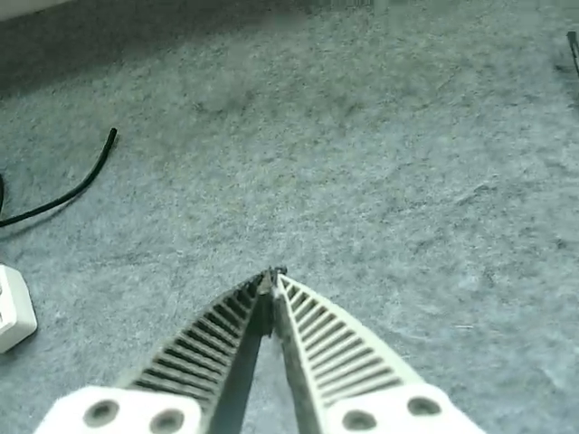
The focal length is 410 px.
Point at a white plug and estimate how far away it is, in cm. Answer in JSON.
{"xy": [19, 325], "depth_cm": 24.9}
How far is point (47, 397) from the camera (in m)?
0.242
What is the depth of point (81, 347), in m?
0.251
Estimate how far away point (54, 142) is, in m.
0.333
